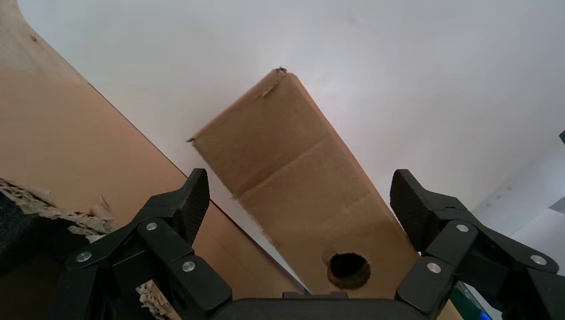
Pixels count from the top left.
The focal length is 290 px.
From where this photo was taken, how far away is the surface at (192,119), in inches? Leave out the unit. 13.9
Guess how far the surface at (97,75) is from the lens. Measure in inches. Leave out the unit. 12.9
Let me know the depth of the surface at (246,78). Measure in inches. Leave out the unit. 13.7
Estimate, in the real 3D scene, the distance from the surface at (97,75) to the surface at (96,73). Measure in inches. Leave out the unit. 0.1
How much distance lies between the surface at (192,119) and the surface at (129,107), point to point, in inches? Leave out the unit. 2.9
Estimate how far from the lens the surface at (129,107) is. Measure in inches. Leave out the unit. 13.4
